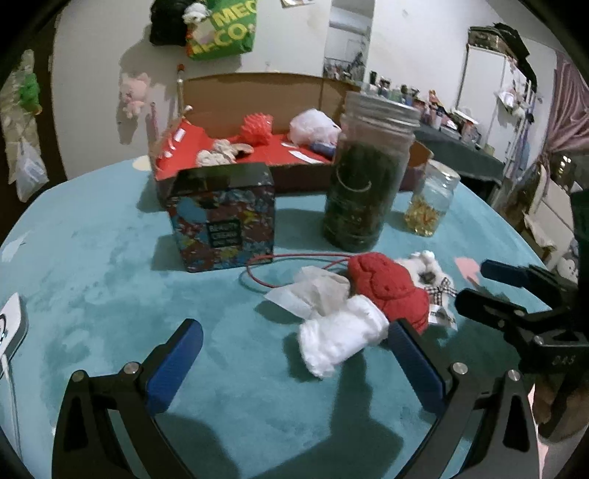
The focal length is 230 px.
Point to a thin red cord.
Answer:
[250, 274]

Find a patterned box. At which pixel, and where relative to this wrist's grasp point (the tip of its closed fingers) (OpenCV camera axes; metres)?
(223,217), offset (-0.043, -0.057, -0.001)

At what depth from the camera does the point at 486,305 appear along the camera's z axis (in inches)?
3.79

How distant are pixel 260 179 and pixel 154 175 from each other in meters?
0.13

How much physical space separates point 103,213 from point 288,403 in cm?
27.6

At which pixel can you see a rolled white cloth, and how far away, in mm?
(342,341), 106 mm

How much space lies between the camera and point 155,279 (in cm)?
14.3

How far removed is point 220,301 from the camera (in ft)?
0.45

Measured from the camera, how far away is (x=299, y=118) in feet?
1.14

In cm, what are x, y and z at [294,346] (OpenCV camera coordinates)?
(0.0, 5.2, 12.2)

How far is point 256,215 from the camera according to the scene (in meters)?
0.14

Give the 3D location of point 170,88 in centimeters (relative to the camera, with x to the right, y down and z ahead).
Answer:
(-65.9, -87.8, 80.9)

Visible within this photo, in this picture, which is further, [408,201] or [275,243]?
[408,201]

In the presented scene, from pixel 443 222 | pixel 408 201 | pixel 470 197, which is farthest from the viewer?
pixel 470 197

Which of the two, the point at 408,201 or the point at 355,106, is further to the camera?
the point at 408,201

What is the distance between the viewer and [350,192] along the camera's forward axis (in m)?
0.15

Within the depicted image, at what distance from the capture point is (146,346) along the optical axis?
0.349ft

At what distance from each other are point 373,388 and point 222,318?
0.325 ft

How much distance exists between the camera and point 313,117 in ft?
1.11

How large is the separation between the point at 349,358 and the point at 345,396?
0.02 meters
